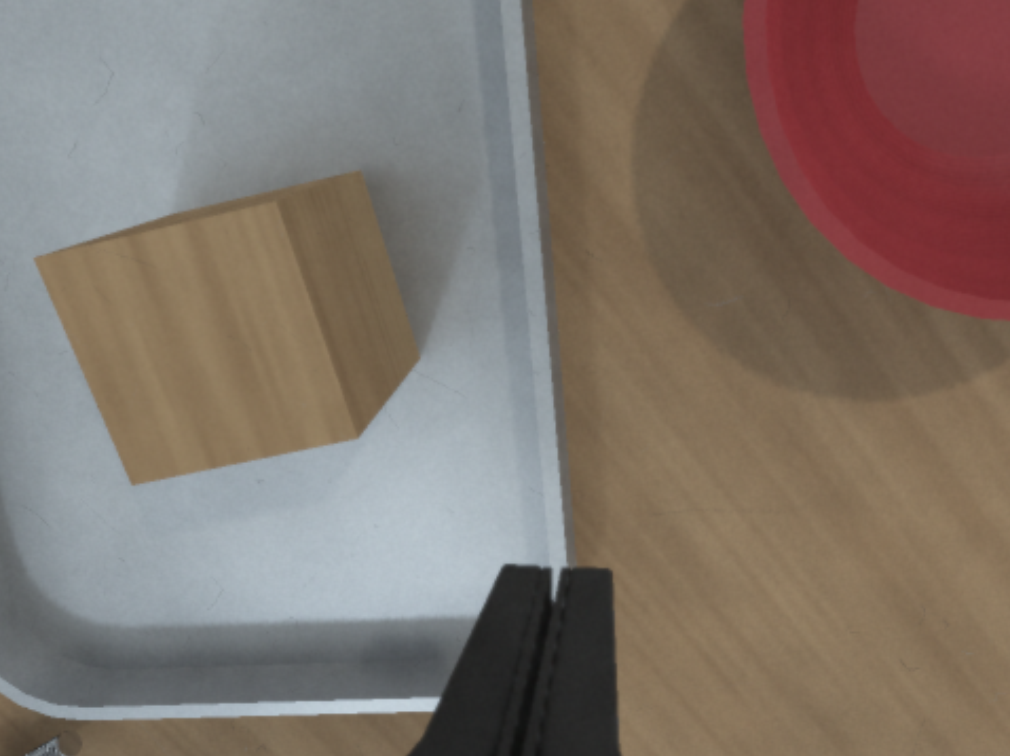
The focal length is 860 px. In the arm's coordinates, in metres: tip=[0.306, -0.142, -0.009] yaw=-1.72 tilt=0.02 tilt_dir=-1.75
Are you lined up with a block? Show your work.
Block: pixel (237, 328)
Going straight down, the gripper lands at: (596, 403)
Error right in the image ~ -0.047 m
Error up in the image ~ 0.026 m
Image right, in the arm's axes = (cos(yaw), sin(yaw)) = (cos(-1.72), sin(-1.72)) = (-0.149, -0.989)
Image up, in the arm's axes = (-sin(yaw), cos(yaw)) = (0.989, -0.149)
Move = error right * image right + error up * image up = -0.047 * (-0.149, -0.989) + 0.026 * (0.989, -0.149) = (0.033, 0.043) m
Goal = tip + move = (0.306, -0.142) + (0.033, 0.043) = (0.339, -0.099) m
Length of the move = sqrt(0.033**2 + 0.043**2) = 0.054 m
Lined up (within 0.02 m)? 0.054 >= 0.02, so no
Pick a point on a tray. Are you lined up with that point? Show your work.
Tray: pixel (210, 83)
Going straight down, the gripper lands at: (596, 403)
Error right in the image ~ -0.065 m
Error up in the image ~ 0.058 m
Image right, in the arm's axes = (cos(yaw), sin(yaw)) = (cos(-1.72), sin(-1.72)) = (-0.149, -0.989)
Image up, in the arm's axes = (-sin(yaw), cos(yaw)) = (0.989, -0.149)
Move = error right * image right + error up * image up = -0.065 * (-0.149, -0.989) + 0.058 * (0.989, -0.149) = (0.067, 0.056) m
Goal = tip + move = (0.306, -0.142) + (0.067, 0.056) = (0.373, -0.086) m
Length of the move = sqrt(0.067**2 + 0.056**2) = 0.087 m
Lined up (within 0.02 m)? 0.087 >= 0.02, so no
